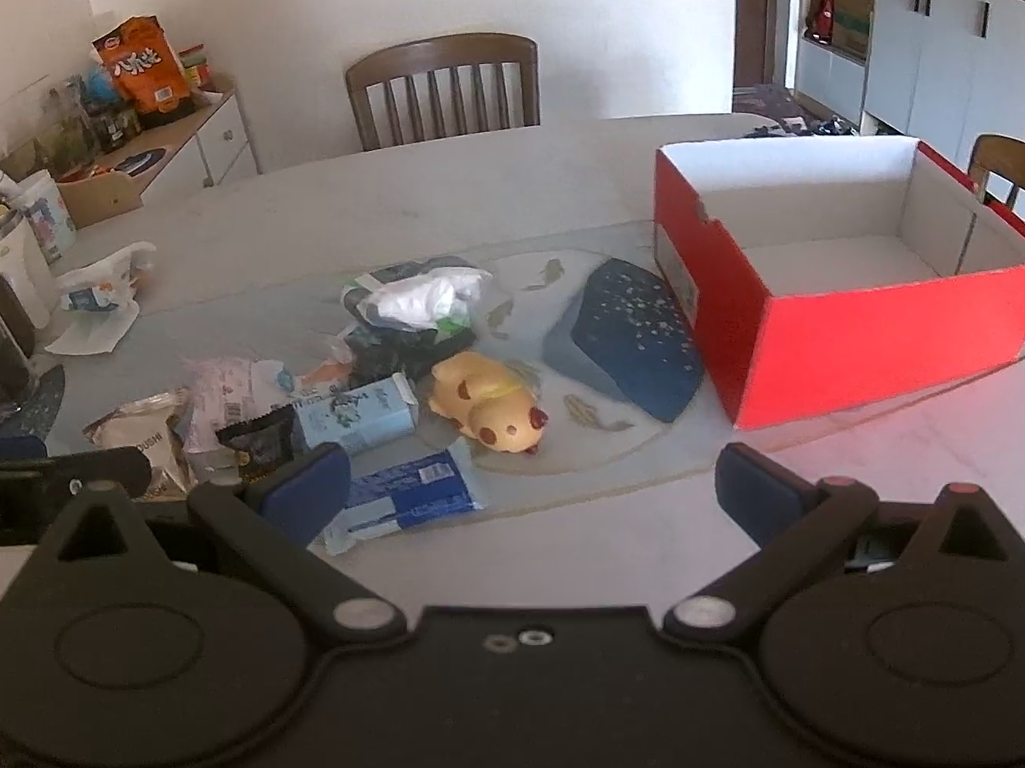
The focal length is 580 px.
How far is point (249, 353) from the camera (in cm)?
45.6
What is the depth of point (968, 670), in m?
0.038
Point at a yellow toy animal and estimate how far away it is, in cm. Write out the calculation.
Location: (482, 397)
Edge pixels: (432, 373), (543, 430)
Size in pixels = √((543 - 432)² + (430 - 373)²) = 125 px
Physical size ≈ 7.7 cm
Depth = focal length × physical size / size in pixels = 580 × 7.7 / 125 = 35.7 cm
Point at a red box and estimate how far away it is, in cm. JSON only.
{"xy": [830, 271], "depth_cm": 47.7}
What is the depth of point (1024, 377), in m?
0.352
